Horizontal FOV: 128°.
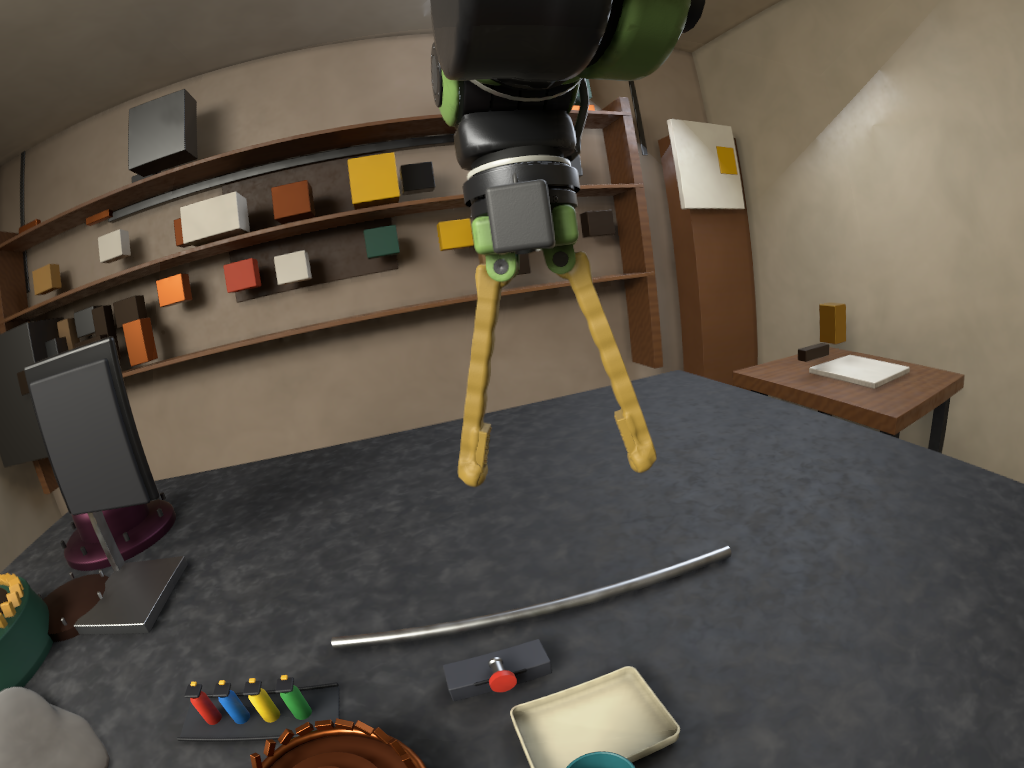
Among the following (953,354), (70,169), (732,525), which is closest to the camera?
(732,525)

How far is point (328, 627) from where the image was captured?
66.1 centimetres

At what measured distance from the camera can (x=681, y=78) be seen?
2.531m

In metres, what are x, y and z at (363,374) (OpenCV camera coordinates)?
(-0.800, -0.051, 2.375)

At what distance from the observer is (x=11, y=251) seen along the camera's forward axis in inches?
56.48

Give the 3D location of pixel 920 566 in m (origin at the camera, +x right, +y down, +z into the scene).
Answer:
(0.690, 0.308, 0.508)

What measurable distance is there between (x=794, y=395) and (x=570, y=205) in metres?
1.684

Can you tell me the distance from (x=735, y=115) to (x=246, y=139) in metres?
2.959

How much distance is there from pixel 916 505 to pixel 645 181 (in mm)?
2476

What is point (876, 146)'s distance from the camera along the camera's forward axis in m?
1.527

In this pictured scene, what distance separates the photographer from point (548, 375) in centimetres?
267.3

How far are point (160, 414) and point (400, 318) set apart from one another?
1.534m

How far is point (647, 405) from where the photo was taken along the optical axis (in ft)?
5.150

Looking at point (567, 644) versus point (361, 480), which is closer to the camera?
point (567, 644)

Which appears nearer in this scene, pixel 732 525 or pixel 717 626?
pixel 717 626

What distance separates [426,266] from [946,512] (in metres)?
2.379

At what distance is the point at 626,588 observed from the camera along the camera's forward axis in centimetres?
66.5

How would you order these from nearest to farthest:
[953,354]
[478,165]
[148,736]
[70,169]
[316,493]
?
[478,165] → [148,736] → [316,493] → [953,354] → [70,169]

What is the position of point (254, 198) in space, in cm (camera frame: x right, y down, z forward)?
(-135.0, -97.2, 199.8)

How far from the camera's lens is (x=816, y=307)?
2226mm

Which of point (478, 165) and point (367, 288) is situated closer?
point (478, 165)

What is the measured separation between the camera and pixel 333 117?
2044 millimetres

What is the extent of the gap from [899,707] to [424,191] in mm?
2458
